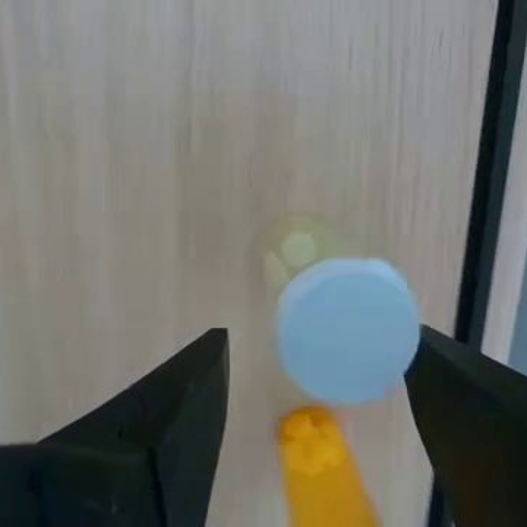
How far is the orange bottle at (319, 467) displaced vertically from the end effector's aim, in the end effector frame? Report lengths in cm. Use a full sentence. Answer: From the hand camera's perspective, the orange bottle at (319, 467) is offset from the gripper centerline by 5.0 cm down.
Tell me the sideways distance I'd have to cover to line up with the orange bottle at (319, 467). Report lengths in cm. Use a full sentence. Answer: To line the gripper up with the orange bottle at (319, 467), it needs to move 0.4 cm to the right.
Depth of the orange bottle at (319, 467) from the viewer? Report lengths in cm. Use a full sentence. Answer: The range from the camera to the orange bottle at (319, 467) is 14.0 cm.
